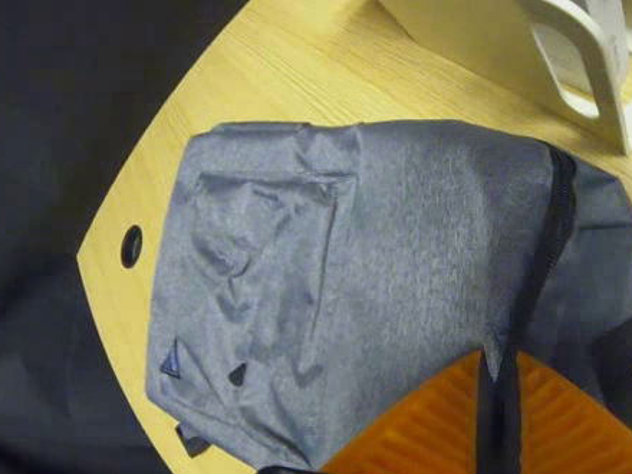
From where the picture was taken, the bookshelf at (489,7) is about 179 millimetres away.
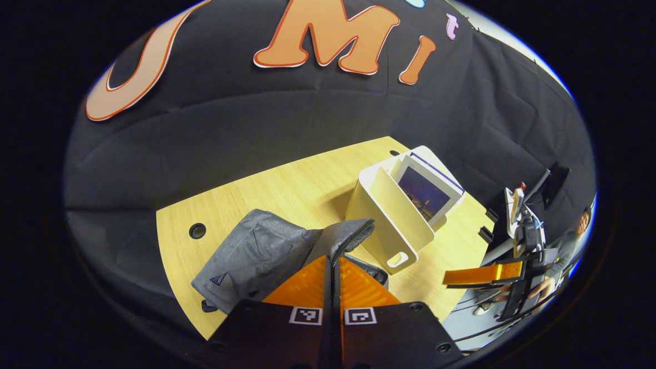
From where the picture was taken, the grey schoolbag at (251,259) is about 364 millimetres away.
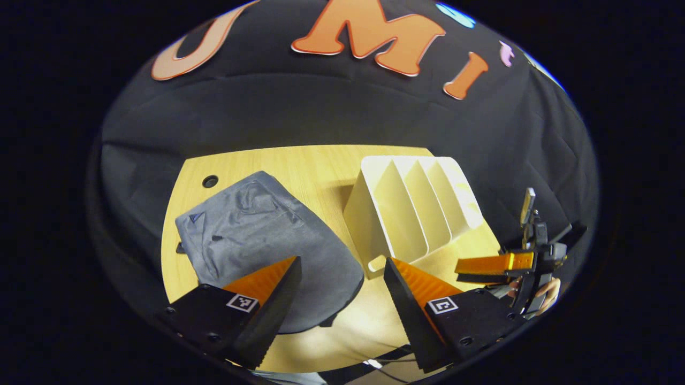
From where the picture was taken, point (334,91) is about 421 millimetres away.
